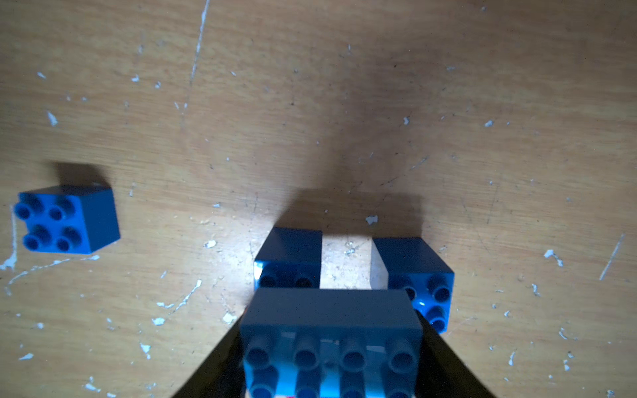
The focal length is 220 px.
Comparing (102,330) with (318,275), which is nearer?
(318,275)

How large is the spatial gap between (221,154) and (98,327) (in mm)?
149

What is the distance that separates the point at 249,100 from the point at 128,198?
93 mm

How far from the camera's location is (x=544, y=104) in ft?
0.401

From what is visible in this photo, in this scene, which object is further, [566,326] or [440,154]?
[566,326]

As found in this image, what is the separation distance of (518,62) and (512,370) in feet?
0.642

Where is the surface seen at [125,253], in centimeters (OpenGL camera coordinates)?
(-12.7, -3.4, -14.3)

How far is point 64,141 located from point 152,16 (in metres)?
0.084

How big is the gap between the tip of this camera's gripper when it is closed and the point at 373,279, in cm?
4.9

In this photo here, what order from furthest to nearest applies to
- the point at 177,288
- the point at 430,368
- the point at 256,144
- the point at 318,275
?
the point at 177,288 → the point at 256,144 → the point at 318,275 → the point at 430,368

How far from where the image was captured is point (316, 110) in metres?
0.123

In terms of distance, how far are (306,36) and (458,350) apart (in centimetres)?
21.2

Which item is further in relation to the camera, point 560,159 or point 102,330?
point 102,330

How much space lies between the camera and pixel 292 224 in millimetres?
138

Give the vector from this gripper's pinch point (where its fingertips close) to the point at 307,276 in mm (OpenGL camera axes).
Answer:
(-7, 17, -8)

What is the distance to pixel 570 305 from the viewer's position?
15.2 cm

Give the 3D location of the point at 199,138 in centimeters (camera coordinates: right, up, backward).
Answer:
(-7.0, 3.1, -12.6)

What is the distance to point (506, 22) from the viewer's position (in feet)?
0.372

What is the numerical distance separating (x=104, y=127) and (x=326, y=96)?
0.126 m

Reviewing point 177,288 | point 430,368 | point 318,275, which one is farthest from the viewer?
point 177,288

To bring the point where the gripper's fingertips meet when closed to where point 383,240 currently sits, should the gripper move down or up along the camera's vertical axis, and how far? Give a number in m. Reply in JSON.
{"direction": "up", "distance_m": 0.026}

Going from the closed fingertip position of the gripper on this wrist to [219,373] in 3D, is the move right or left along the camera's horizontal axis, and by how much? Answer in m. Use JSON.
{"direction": "left", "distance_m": 0.027}

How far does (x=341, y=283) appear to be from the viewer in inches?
5.82

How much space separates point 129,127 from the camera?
12.5 centimetres

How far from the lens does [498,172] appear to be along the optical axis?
0.430 feet

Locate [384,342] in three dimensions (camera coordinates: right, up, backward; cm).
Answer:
(1.8, -3.9, -6.4)

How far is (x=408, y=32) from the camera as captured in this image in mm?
115
